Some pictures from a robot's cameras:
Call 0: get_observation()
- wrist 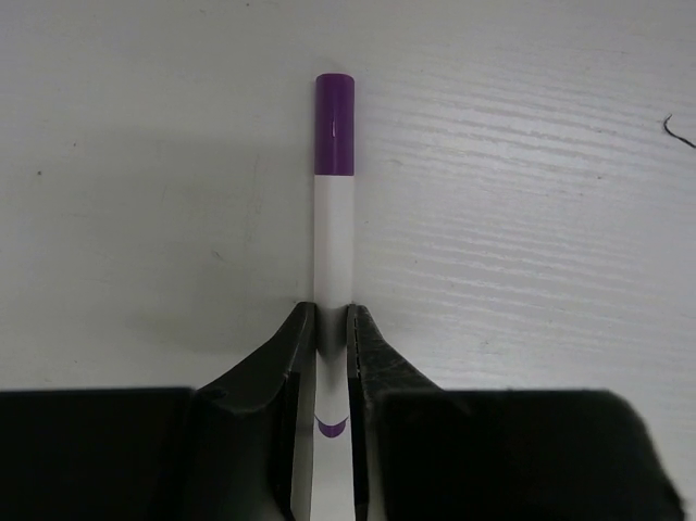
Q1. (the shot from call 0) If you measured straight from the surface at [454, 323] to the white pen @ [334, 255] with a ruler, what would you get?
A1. around 0.05 m

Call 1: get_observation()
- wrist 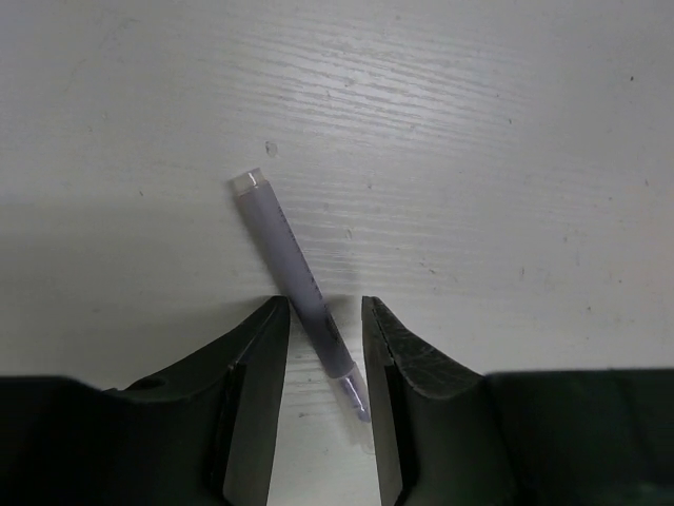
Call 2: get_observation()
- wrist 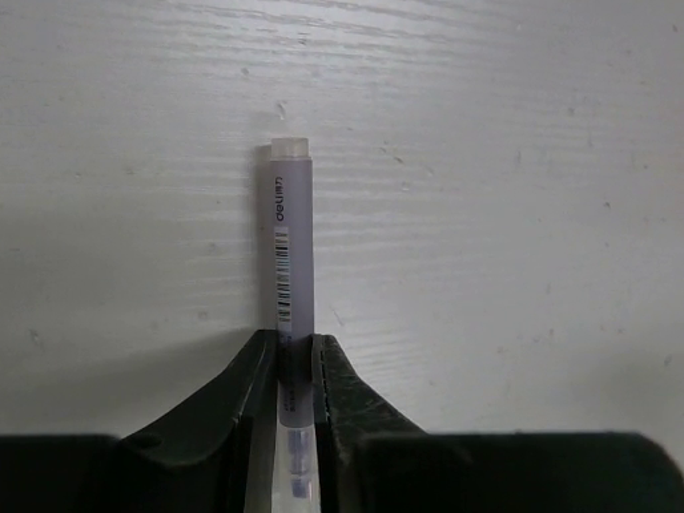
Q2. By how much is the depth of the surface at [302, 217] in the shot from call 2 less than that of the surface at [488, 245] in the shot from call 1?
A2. 0.03 m

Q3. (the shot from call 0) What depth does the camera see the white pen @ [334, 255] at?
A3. around 0.14 m

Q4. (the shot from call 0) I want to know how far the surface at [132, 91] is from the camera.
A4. around 0.13 m

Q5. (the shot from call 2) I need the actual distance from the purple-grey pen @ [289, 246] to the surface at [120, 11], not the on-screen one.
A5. around 0.07 m

